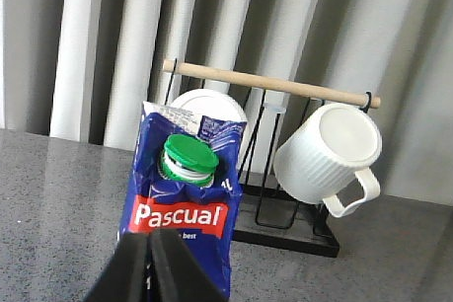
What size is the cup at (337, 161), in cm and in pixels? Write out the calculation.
Real size ≈ 11.4 cm
Edges: (300, 201), (375, 123)
Size in the image = sqrt((375 - 300)^2 + (201 - 123)^2) = 108 px
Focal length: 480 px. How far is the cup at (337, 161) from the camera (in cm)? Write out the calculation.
Depth = focal length * real size / size in the image = 480 * 11.4 / 108 = 50.7 cm
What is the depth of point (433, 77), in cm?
67.8
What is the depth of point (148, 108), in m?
0.28
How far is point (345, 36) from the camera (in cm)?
67.6
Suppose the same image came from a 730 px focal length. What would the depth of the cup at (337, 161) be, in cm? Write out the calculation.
Depth = focal length * real size / size in the image = 730 * 11.4 / 108 = 77.1 cm
